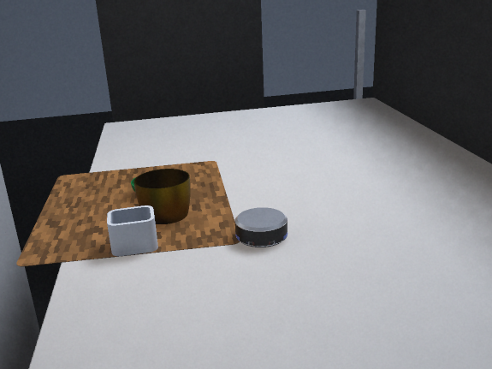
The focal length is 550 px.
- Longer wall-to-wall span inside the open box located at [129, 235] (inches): 2.5
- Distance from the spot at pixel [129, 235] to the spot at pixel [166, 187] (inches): 7.8
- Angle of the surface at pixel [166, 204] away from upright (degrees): 5
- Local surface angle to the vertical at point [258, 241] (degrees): 0
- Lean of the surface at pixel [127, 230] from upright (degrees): 0
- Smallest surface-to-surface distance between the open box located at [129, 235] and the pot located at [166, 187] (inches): 1.3
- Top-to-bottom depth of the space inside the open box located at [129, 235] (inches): 1.9
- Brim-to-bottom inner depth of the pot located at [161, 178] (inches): 2.7
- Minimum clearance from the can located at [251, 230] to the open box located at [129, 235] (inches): 5.0
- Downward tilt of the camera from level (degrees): 22
